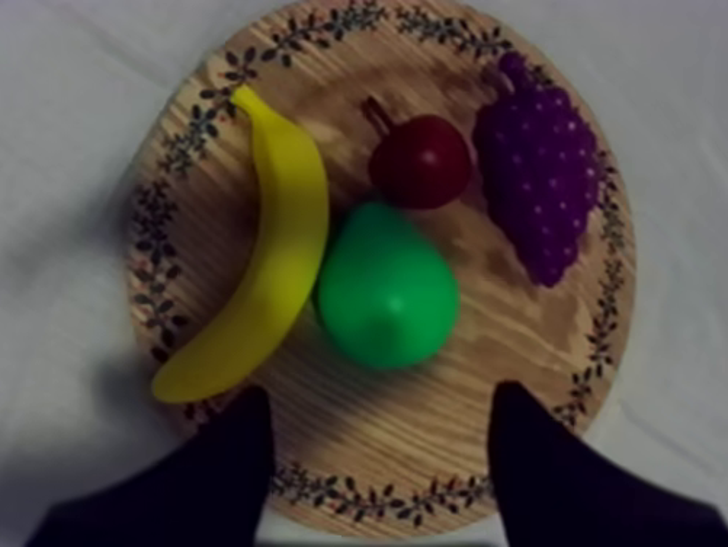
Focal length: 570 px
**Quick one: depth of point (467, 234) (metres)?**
about 0.311 metres

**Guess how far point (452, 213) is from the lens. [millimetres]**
about 309 millimetres

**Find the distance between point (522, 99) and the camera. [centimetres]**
about 28.2 centimetres

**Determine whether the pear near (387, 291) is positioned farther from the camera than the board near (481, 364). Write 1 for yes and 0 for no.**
0

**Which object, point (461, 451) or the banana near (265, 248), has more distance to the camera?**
point (461, 451)

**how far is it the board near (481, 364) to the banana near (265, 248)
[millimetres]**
about 143 millimetres

